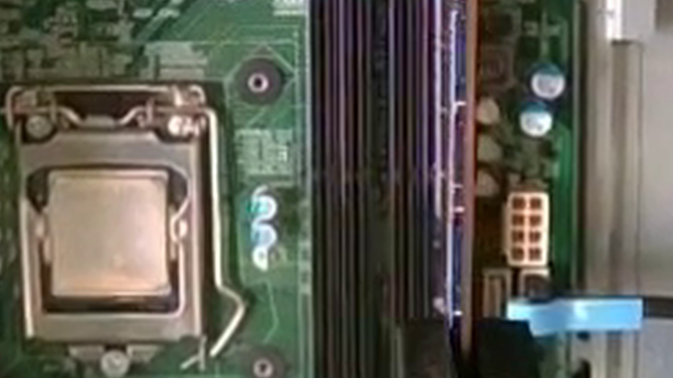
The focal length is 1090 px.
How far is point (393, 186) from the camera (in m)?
0.274
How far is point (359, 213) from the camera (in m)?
0.275
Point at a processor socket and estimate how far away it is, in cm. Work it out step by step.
Location: (117, 161)
Opposite edges: (110, 87), (120, 343)
Span in the image = sqrt((120 - 110)^2 + (343 - 87)^2) = 256 px
True span: about 6.6 cm
Depth = focal length * true span / span in the image = 1090 * 6.6 / 256 = 28.1 cm
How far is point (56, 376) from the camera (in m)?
0.284
